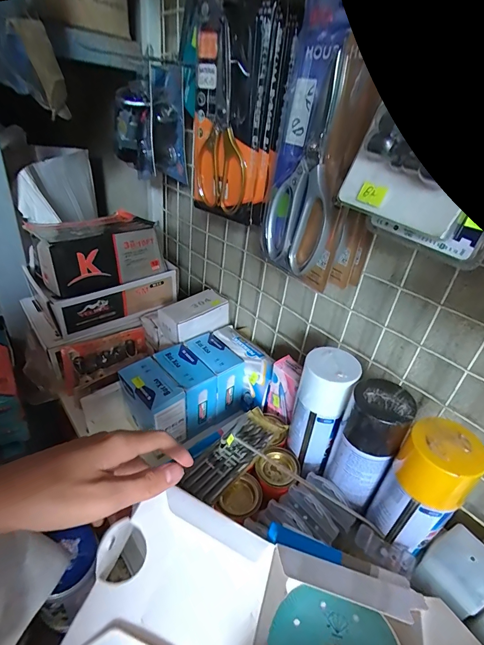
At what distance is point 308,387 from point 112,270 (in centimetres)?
39.3

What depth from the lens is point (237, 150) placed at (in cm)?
44.4

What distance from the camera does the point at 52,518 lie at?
8.94 inches

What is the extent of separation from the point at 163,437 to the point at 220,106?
0.396 metres

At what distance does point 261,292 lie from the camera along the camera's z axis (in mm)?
573

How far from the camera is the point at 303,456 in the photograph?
43.7 cm

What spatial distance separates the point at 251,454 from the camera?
42.8cm

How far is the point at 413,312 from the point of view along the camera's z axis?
404 millimetres

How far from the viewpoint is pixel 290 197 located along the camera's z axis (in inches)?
15.33

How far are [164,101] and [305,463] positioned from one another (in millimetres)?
616

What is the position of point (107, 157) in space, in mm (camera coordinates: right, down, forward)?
(-389, -477, 1012)

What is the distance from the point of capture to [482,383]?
0.365 metres

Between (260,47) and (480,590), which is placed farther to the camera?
(260,47)

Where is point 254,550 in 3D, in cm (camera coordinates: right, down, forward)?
(1.2, 20.9, 30.6)

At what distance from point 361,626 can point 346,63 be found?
0.487 m

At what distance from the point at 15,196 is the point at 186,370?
0.473 meters

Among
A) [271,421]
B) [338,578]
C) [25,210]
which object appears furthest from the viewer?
[25,210]

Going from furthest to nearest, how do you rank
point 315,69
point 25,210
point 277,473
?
point 25,210 > point 277,473 > point 315,69

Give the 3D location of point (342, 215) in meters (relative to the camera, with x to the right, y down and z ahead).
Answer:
(0.100, -0.106, 0.346)

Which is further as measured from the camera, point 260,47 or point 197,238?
point 197,238

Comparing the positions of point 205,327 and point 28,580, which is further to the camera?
point 205,327

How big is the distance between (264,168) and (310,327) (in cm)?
22.4

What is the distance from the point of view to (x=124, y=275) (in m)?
0.606
